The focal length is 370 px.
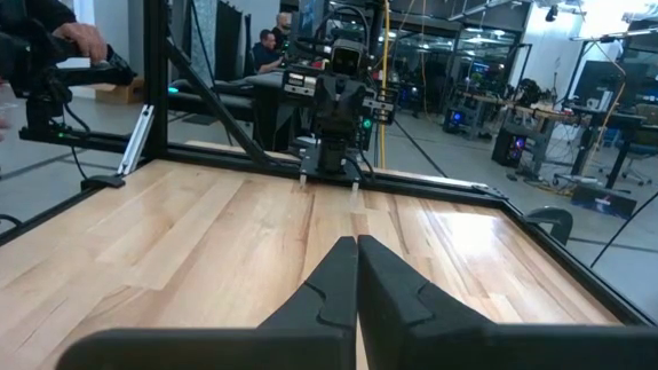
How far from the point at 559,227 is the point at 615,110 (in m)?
4.555

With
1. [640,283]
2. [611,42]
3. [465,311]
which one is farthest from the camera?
[611,42]

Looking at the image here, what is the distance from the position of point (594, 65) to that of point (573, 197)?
5.632ft

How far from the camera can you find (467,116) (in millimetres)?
5913

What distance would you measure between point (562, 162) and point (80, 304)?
5.548 meters

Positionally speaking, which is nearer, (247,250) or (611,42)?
(247,250)

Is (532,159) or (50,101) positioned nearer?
(50,101)

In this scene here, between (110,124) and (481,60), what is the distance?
16.985 ft

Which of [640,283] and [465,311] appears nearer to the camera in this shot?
[465,311]

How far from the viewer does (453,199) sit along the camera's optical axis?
77.5 cm

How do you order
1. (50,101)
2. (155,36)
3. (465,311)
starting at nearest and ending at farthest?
(465,311) < (155,36) < (50,101)

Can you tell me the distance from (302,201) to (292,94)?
0.185m

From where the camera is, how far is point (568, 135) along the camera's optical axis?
4.728m

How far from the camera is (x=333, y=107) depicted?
0.551 meters

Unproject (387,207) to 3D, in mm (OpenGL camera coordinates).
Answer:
(108, -42, -688)

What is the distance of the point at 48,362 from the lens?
27.3cm

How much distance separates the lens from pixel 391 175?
0.818m

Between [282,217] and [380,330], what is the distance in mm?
509

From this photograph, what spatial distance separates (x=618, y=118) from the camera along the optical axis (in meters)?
4.073

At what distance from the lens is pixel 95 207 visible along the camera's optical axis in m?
0.515

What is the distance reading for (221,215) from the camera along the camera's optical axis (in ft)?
1.811

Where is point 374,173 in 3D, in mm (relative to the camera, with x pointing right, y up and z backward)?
(99, 25, -810)

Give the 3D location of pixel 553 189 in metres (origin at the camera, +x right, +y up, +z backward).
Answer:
(2.573, -0.053, -4.266)
